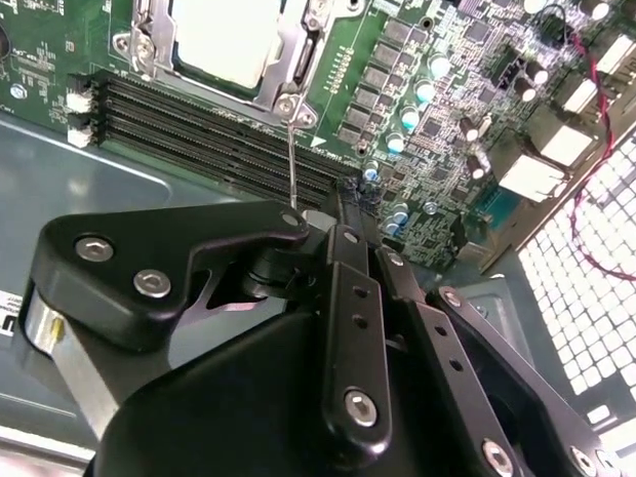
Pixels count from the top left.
Is the cpu cover located at x=300, y=54 less than 0.09 m out from the lens? Write 1 for yes and 0 for no. 0
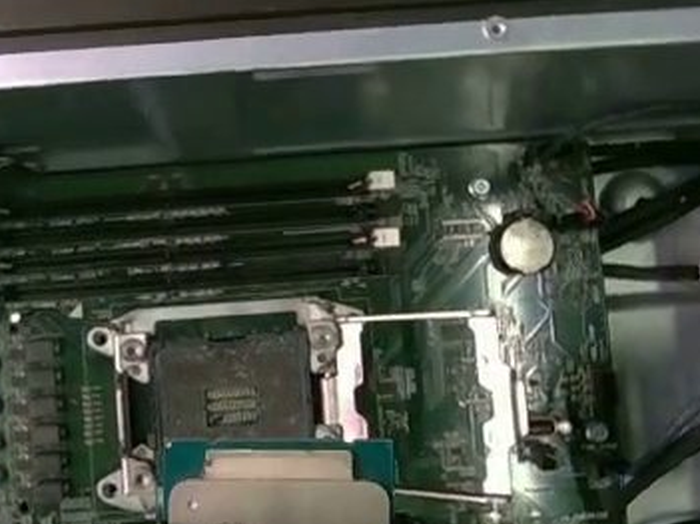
Is the spot at x=413, y=361 less than 0.7 m out from the lens? Write 1 for yes and 0 for no. 1
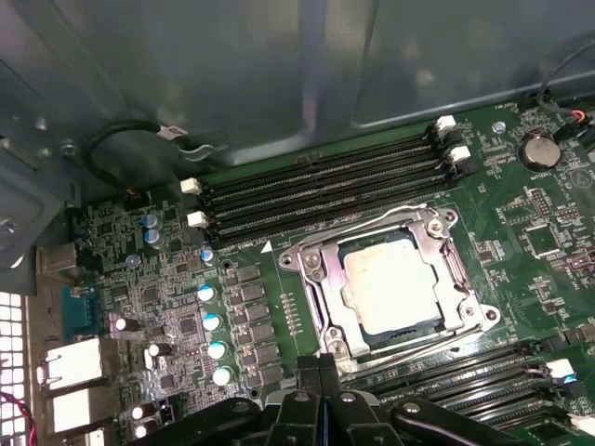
Is the cpu cover located at x=446, y=301 less than 0.39 m out from the lens? Write 1 for yes and 0 for no. 1
